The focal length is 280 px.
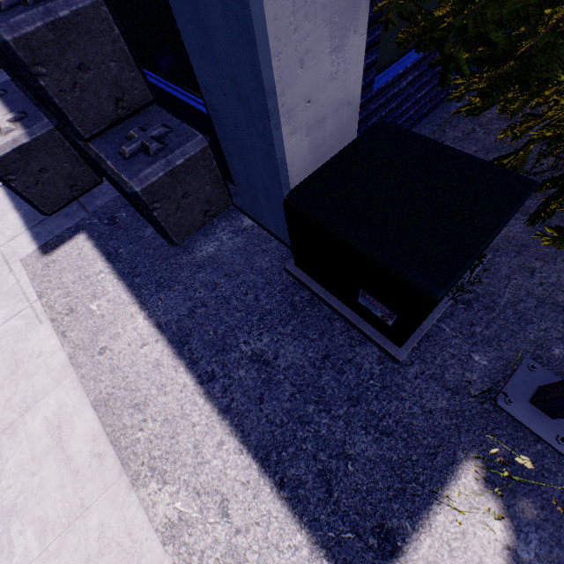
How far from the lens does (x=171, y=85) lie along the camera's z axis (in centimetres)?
344

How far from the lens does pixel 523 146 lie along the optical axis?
305cm

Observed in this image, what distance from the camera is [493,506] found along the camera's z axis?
2.03 metres

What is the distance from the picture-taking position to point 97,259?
374cm

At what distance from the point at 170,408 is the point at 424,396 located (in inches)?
90.9

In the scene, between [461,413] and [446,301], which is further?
[446,301]

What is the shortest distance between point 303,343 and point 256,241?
1417mm

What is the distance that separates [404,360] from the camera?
259cm

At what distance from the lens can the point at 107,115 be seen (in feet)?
9.81

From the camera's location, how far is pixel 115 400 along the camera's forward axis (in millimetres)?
2785

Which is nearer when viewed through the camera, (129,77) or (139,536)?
(139,536)

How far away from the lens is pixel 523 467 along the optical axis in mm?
2111

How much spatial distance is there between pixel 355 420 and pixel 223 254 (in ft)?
7.58

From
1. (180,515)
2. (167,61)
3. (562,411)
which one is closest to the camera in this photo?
(562,411)

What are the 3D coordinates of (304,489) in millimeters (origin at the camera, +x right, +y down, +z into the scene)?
(178, 1641, 2230)

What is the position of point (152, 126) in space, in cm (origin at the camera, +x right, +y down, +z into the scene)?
(-141, -169, 306)

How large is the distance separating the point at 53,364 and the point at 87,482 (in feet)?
4.47

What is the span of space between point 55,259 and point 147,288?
5.19ft

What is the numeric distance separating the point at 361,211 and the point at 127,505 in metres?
3.13

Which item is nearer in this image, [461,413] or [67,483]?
[461,413]

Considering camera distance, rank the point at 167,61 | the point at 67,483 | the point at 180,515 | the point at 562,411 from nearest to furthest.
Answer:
1. the point at 562,411
2. the point at 180,515
3. the point at 67,483
4. the point at 167,61

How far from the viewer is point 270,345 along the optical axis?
112 inches

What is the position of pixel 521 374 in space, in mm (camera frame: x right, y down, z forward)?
(2018, 777, 2379)
